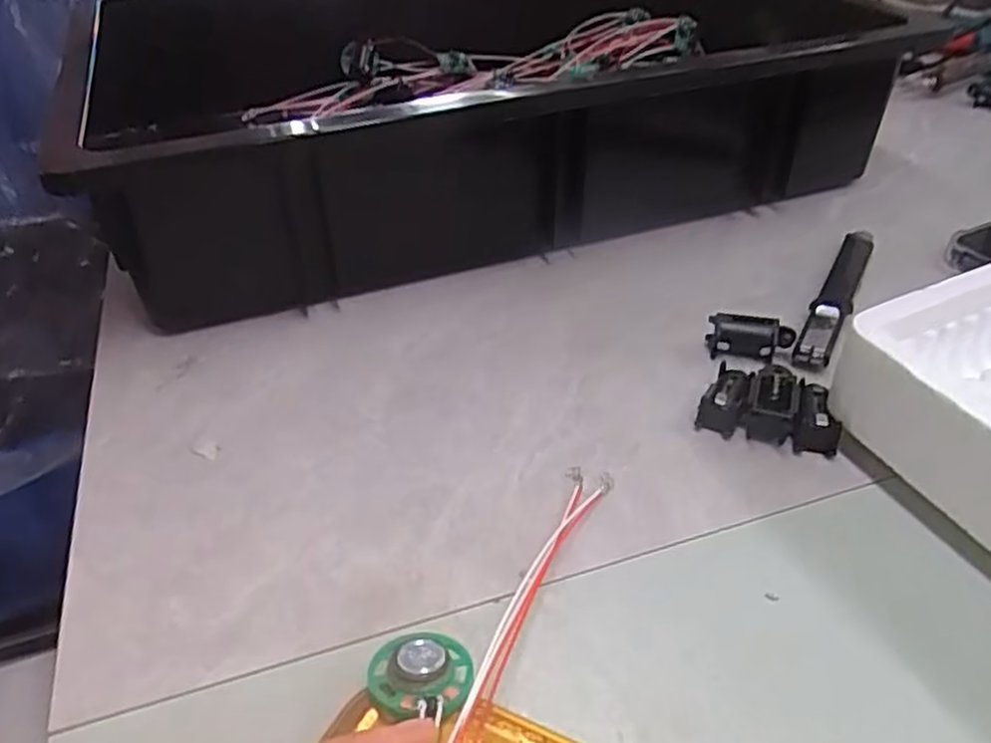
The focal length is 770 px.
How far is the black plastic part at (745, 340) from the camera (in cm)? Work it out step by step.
Edge pixels: (705, 335), (796, 339)
Real size ≈ 3.9 cm
Apparent size = √((796 - 705)² + (339 - 335)²) = 91 px
Depth = focal length · real size / apparent size = 770 · 3.9 / 91 = 33.0 cm
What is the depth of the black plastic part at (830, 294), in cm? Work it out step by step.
Edge pixels: (867, 231), (803, 368)
Real size ≈ 7.1 cm
Apparent size = √((867 - 803)² + (368 - 231)²) = 151 px
Depth = focal length · real size / apparent size = 770 · 7.1 / 151 = 36.2 cm
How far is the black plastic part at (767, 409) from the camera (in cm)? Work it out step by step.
Edge pixels: (780, 364), (762, 441)
Real size ≈ 3.0 cm
Apparent size = √((780 - 762)² + (441 - 364)²) = 79 px
Depth = focal length · real size / apparent size = 770 · 3.0 / 79 = 29.2 cm
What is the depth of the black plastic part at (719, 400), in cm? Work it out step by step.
Edge pixels: (726, 361), (703, 429)
Real size ≈ 2.8 cm
Apparent size = √((726 - 703)² + (429 - 361)²) = 72 px
Depth = focal length · real size / apparent size = 770 · 2.8 / 72 = 29.9 cm
